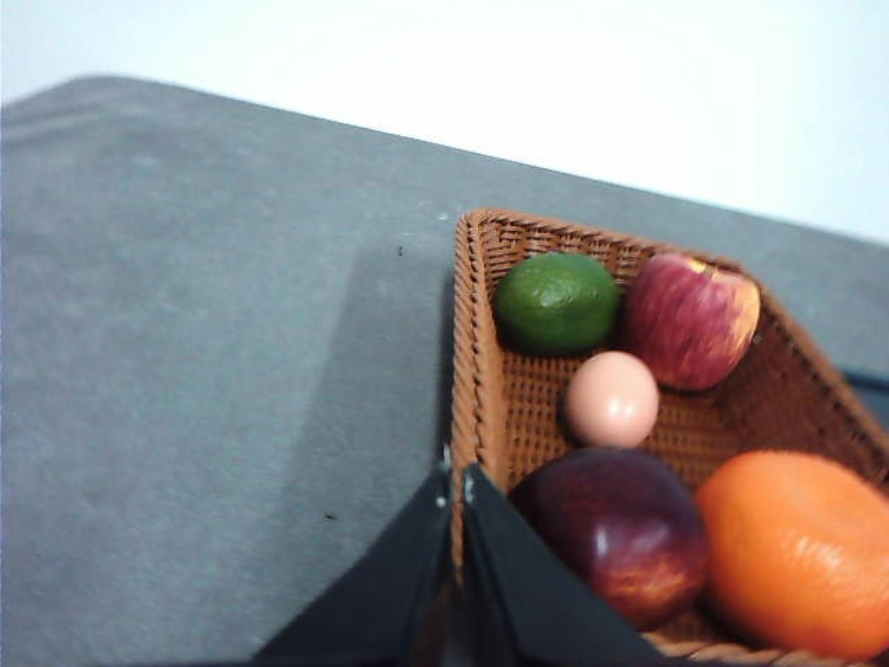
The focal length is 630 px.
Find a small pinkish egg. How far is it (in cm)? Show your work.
Location: (611, 399)
Endpoints: (564, 399), (659, 399)
Size in the image = 659 - 564 = 95 px
Actual size ≈ 4.4 cm
Distance = focal length · actual size / size in the image = 630 · 4.4 / 95 = 29.2 cm
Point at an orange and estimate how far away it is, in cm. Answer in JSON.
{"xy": [800, 550], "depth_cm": 20.7}
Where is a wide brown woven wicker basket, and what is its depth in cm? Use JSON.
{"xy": [479, 346], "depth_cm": 26.2}
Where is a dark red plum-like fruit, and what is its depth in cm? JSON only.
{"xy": [622, 528], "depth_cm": 19.4}
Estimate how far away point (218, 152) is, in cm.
54.9
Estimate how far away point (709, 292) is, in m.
0.333
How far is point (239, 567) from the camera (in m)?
0.229
